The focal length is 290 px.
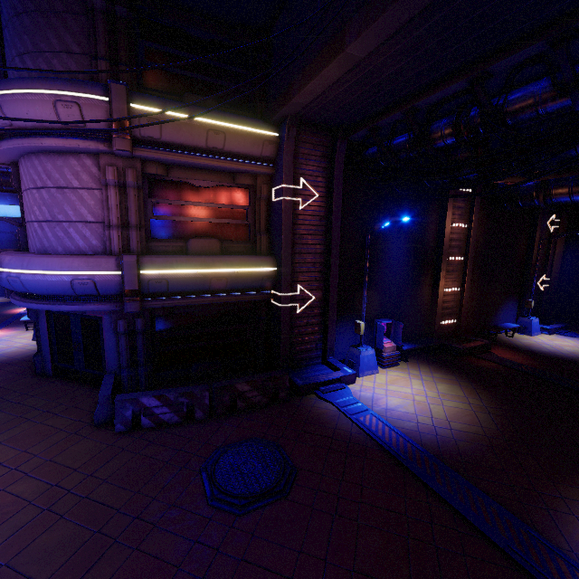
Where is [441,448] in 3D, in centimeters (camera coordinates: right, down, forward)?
(395, 413, 754)

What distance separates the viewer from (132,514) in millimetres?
5547

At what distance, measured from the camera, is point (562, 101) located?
245 inches

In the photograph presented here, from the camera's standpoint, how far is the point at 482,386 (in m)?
10.9

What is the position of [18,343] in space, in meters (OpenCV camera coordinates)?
(-13.44, 2.67, 14.36)

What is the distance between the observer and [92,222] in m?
9.01

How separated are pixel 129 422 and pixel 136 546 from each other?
355cm

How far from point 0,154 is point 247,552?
12.5m

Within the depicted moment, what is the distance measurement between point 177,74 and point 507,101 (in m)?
9.63

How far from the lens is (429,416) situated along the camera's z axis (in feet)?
29.3

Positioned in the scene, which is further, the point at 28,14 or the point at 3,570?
the point at 28,14

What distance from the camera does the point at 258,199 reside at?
11031 mm

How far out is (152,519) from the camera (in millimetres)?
5445

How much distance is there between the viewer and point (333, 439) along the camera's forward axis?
25.6 ft

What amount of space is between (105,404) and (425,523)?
8.28m

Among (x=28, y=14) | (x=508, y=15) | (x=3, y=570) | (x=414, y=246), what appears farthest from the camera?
(x=414, y=246)

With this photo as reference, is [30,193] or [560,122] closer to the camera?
[560,122]

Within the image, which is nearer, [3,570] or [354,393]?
[3,570]

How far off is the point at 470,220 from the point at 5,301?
33899mm

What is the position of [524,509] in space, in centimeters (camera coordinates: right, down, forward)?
(472, 443, 582)

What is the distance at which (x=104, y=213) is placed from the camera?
894cm

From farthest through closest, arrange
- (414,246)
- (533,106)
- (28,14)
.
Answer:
(414,246)
(28,14)
(533,106)

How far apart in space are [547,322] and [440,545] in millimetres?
20507
